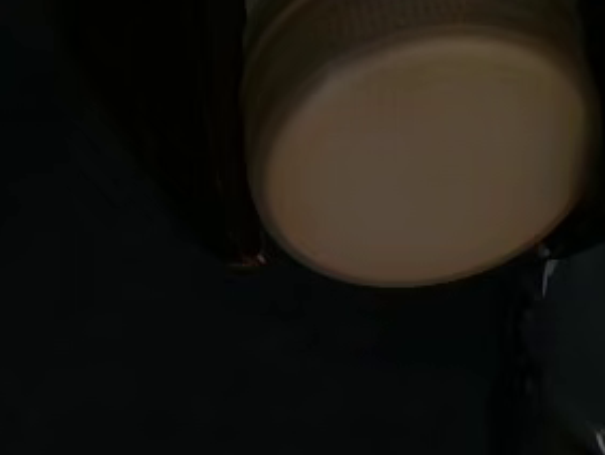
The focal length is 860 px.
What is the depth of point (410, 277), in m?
0.09
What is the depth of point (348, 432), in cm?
59.0
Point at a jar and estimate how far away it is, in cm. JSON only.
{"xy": [421, 110], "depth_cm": 7.4}
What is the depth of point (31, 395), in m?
0.61
